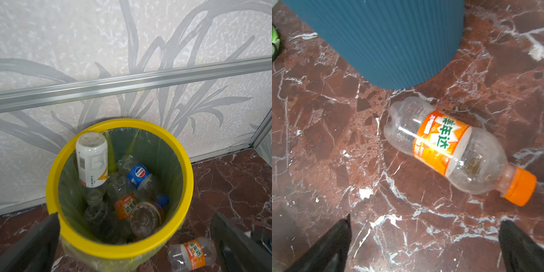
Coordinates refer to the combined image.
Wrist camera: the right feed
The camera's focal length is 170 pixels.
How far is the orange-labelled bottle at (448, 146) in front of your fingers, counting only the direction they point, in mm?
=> Roughly 71 millimeters.
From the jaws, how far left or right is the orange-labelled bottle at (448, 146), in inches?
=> 1.0 inches to the right.
